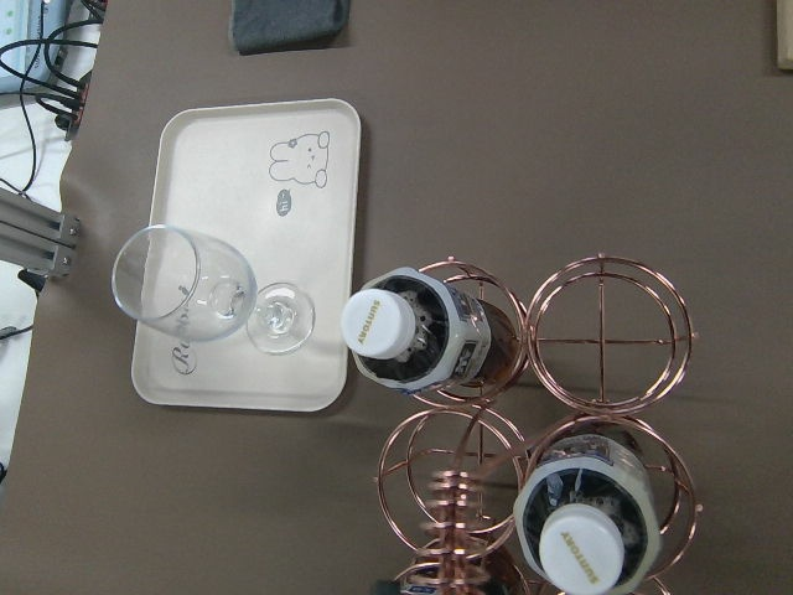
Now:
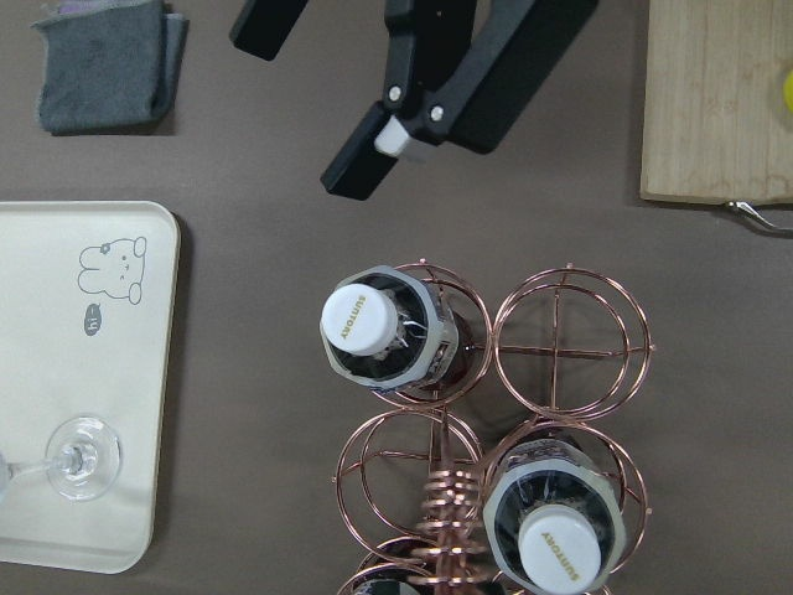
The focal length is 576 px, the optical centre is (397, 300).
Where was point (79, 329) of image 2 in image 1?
[272, 210]
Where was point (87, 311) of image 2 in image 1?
[278, 196]
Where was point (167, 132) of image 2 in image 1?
[344, 44]
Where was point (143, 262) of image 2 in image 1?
[327, 152]
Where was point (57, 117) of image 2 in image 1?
[248, 35]
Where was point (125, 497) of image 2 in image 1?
[319, 350]
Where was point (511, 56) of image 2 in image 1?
out of view
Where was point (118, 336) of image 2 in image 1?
[307, 215]
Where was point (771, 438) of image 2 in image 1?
out of view
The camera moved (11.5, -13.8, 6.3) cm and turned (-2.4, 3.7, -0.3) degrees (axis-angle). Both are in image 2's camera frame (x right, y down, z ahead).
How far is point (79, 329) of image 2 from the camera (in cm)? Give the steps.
In image 1: (272, 210)
Lens distortion: small
With the camera's turn undone = (272, 210) rotated by (2.4, -3.7, 0.3) degrees = (232, 183)
Disparity in x = 232 - 79 = 153 px
Pixels from centre = 232 - 397 = -165 px
Depth = (focal length * move right - pixels from centre * move ahead) / disparity = (576 * 11.5 - (-165) * 6.3) / 153 = (6624 - (-1039.5)) / 153 = 7663.5 / 153 = 50.1 cm
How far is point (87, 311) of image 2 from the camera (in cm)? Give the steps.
In image 1: (278, 196)
Lens distortion: small
With the camera's turn undone = (278, 196) rotated by (2.4, -3.7, 0.3) degrees = (238, 168)
Disparity in x = 238 - 87 = 151 px
Pixels from centre = 238 - 397 = -159 px
Depth = (focal length * move right - pixels from centre * move ahead) / disparity = (576 * 11.5 - (-159) * 6.3) / 151 = (6624 - (-1001.7)) / 151 = 7625.7 / 151 = 50.5 cm
